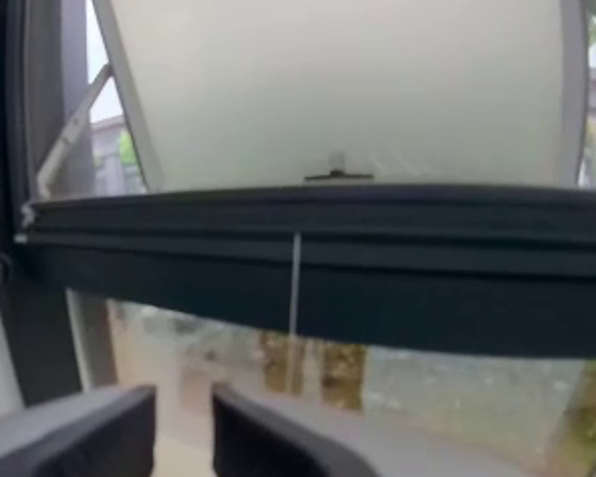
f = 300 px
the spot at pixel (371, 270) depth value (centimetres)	24
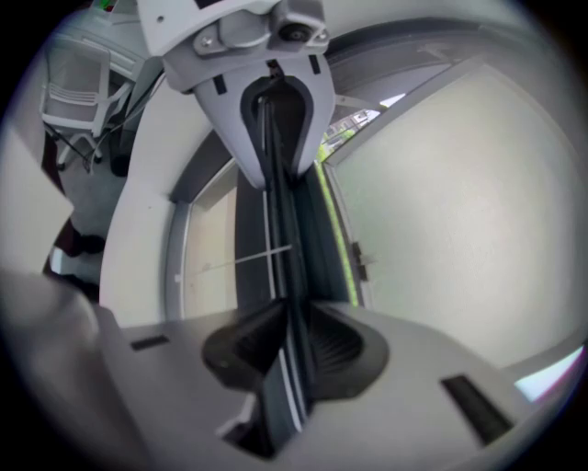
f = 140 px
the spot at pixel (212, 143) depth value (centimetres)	39
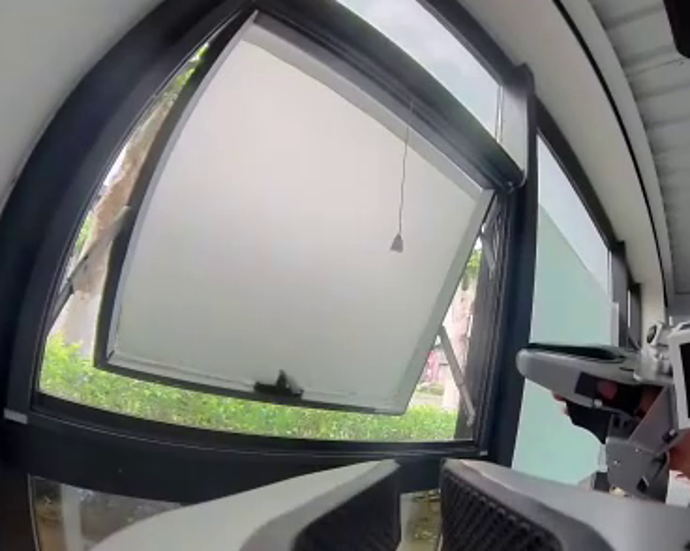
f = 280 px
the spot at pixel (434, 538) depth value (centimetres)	53
